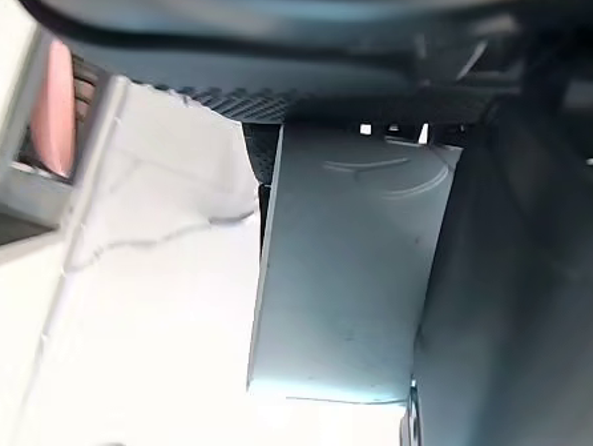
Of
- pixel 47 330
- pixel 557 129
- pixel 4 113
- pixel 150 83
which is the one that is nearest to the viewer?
pixel 557 129

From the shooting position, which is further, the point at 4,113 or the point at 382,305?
the point at 4,113

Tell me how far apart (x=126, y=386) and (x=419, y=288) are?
0.955 m

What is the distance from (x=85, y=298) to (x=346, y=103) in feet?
2.976

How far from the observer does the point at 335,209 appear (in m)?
0.083

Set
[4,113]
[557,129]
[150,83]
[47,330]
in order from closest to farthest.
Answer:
[557,129] < [150,83] < [4,113] < [47,330]

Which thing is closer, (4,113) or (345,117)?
(345,117)

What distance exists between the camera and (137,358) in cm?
89.2

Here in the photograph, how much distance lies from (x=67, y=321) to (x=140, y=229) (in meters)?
0.221

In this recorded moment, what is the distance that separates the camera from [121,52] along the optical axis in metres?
0.060

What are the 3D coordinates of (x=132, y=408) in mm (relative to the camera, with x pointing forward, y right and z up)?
(898, -345, -395)

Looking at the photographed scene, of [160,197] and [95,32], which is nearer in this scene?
[95,32]

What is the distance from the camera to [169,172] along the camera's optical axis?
2.893 feet

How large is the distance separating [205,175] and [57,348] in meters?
0.443

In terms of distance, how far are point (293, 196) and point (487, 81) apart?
4.3cm

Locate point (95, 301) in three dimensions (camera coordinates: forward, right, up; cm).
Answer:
(86.1, -39.7, -15.8)

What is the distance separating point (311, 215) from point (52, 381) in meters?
0.957

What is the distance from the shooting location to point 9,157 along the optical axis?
0.388 metres

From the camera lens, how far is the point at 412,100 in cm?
6.8

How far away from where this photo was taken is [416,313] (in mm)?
77

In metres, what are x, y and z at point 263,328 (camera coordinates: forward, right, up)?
(0.083, -0.006, -0.022)

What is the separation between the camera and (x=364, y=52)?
0.053 m

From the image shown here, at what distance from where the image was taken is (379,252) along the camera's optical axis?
8.1 cm
